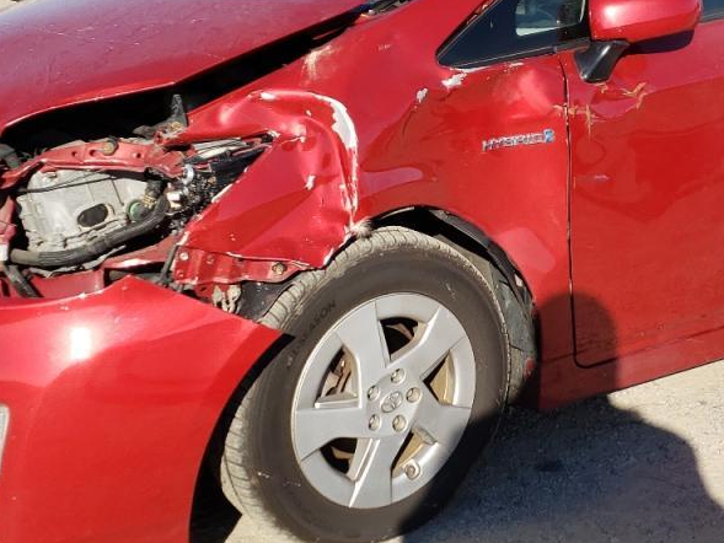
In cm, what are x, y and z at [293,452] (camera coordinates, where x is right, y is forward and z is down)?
(-14, 260, 39)

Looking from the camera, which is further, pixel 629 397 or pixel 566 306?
pixel 629 397

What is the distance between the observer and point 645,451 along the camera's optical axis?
3310 millimetres

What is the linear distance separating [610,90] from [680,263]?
519mm

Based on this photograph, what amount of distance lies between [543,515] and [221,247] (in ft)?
3.72

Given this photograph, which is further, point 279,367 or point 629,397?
point 629,397

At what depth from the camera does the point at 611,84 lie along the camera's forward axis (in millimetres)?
2867

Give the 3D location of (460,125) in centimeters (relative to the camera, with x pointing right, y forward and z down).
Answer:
(23, 270, -33)

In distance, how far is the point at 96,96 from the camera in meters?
2.51

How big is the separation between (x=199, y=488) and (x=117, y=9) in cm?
124

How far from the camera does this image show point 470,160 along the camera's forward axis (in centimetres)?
272

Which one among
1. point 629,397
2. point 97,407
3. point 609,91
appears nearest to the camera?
point 97,407

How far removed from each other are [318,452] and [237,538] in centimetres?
43

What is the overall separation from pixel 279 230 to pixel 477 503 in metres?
1.00

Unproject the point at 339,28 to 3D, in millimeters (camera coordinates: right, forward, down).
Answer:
(-52, 2768, -570)

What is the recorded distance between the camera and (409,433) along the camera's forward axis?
2.78 m

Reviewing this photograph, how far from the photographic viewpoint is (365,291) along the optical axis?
259 centimetres

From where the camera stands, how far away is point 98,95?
252 cm

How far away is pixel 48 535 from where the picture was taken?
2.42 meters

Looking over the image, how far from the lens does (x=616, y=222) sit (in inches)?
115

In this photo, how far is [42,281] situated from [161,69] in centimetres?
51

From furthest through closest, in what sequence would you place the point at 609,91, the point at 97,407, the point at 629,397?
the point at 629,397 > the point at 609,91 > the point at 97,407

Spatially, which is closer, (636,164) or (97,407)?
(97,407)
